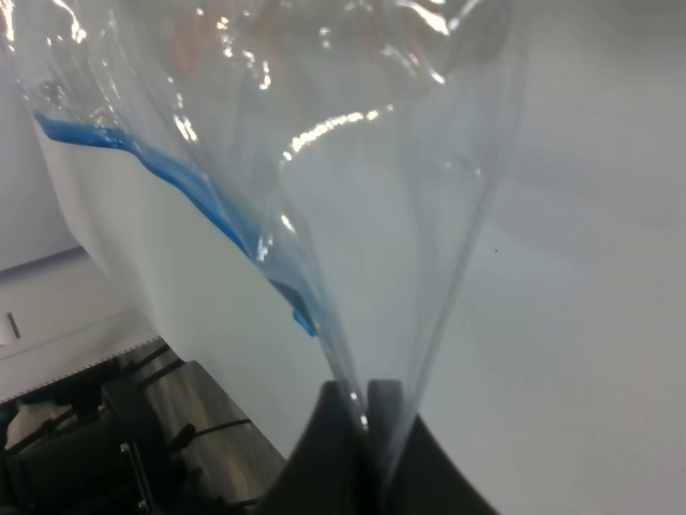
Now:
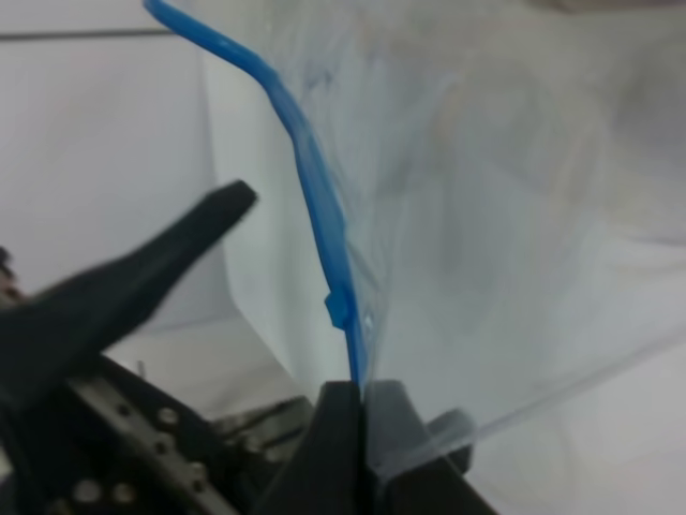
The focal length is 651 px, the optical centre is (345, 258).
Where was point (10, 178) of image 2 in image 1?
out of view
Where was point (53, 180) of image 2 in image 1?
out of view
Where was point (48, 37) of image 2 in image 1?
out of view
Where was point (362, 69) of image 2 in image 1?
out of view
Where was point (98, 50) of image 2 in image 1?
out of view
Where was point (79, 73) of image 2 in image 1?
out of view
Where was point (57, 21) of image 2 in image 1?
out of view
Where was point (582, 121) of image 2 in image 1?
out of view
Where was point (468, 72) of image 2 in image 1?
out of view
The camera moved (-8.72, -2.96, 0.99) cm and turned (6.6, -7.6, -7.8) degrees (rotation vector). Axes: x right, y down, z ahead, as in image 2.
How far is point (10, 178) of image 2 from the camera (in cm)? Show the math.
Match in image 1: out of view, so can't triangulate
Estimated depth ≈ 77.0 cm
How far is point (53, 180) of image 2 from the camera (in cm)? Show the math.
Match in image 1: out of view, so can't triangulate
Estimated depth ≈ 78.7 cm
